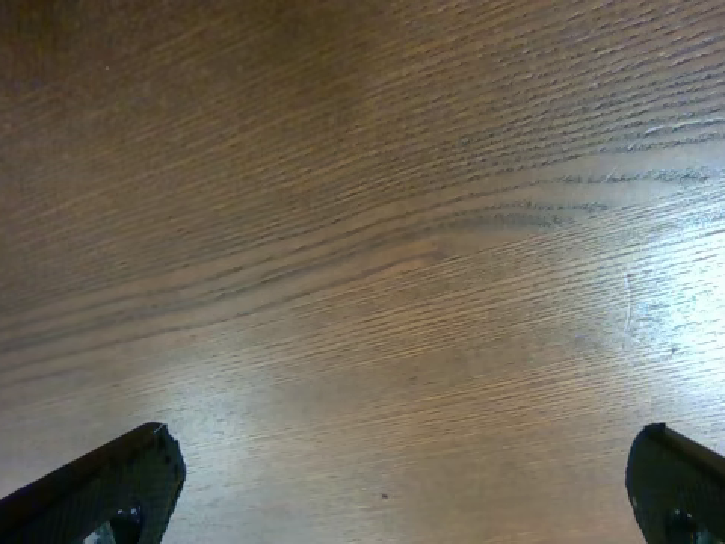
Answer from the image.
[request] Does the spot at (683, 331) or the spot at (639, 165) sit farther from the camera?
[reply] the spot at (683, 331)
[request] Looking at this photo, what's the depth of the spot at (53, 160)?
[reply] 19.9 centimeters
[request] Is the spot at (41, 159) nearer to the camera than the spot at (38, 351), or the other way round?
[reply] the spot at (41, 159)
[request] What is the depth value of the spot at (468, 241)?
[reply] 18.7 centimeters
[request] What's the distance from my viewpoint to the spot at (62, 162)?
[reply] 19.9 centimeters
